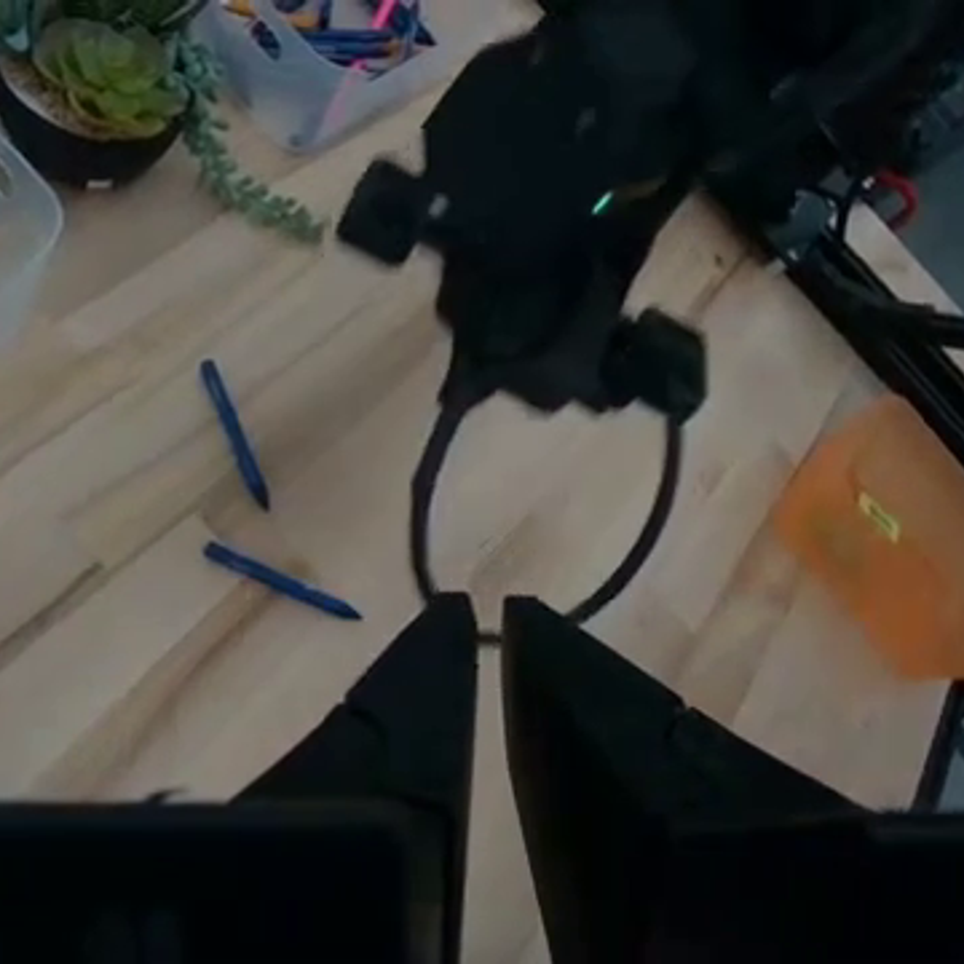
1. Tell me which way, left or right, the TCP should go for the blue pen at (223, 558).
Left.
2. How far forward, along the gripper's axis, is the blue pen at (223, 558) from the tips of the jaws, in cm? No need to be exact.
30 centimeters.
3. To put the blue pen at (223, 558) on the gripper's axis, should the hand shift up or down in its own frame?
Down.
